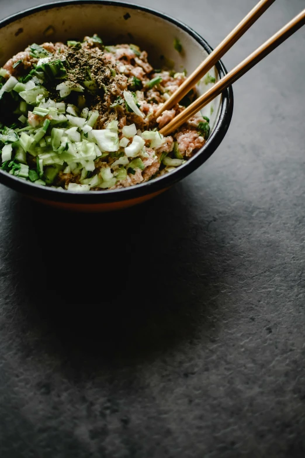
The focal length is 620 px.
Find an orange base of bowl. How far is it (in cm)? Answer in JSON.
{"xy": [98, 206], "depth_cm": 43.5}
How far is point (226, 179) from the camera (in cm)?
54.6
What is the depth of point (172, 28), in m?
0.498
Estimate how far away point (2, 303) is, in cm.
47.1
